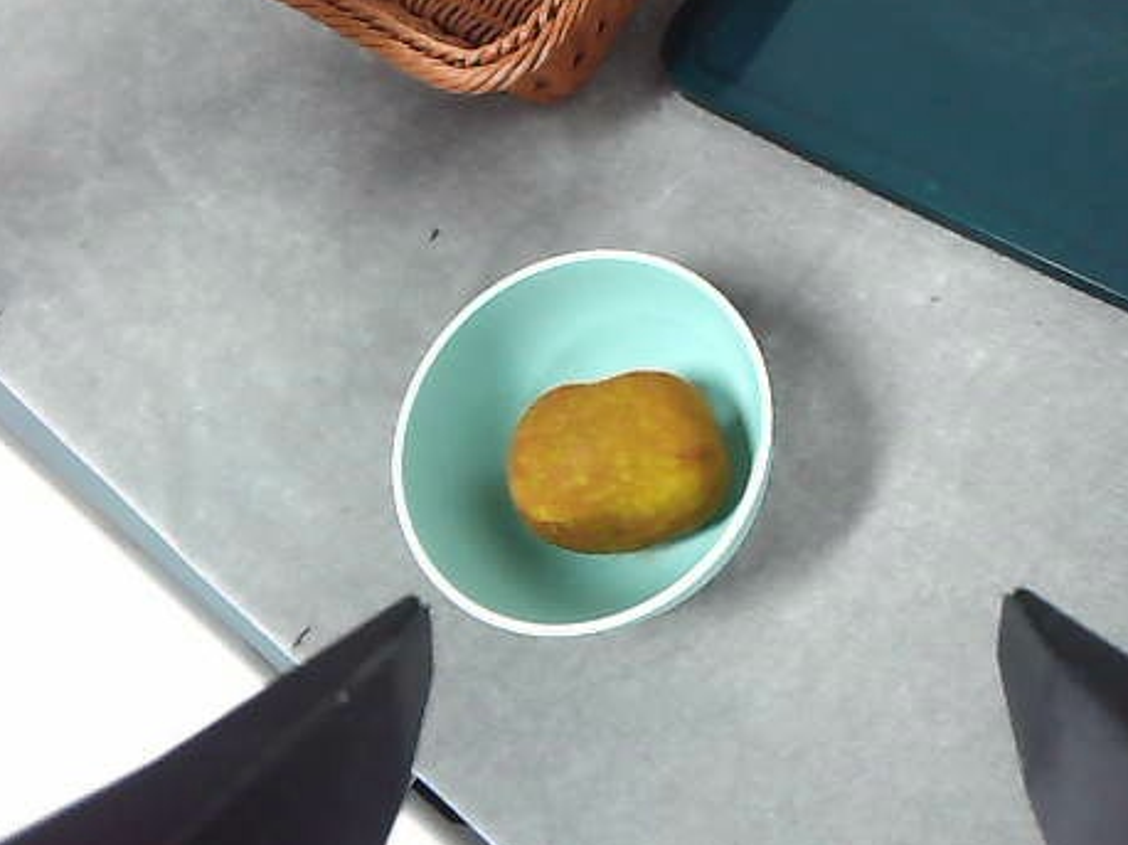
Query: To grasp the teal-green bowl at (582, 316), what opening width is needed? Reply in plain English.
Result: It's about 117mm across.
Query: What's the actual width across the fruit at (621, 466)? Reply in plain English.
Result: About 69mm across.
Query: Estimate the distance between the camera and the fruit at (621, 466). Reply in plain English.
Result: Estimated at 337mm.
